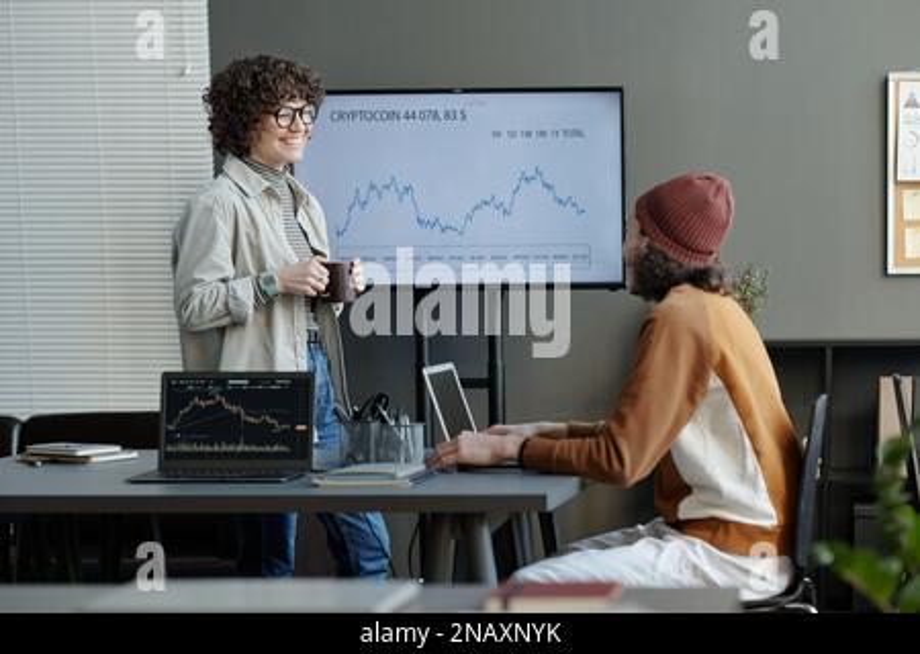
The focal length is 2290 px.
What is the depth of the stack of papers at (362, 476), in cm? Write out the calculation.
Edge pixels: (312, 475), (426, 475)
Physical size ≈ 20.8 cm
Size in the image = 426 − 312 = 114 px
Depth = focal length × physical size / size in the image = 2290 × 20.8 / 114 = 417.8 cm
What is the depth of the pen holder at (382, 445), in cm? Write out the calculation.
Edge pixels: (343, 442), (424, 441)
Physical size ≈ 15.8 cm
Size in the image = √((424 − 343)² + (442 − 441)²) = 81 px
Depth = focal length × physical size / size in the image = 2290 × 15.8 / 81 = 446.7 cm
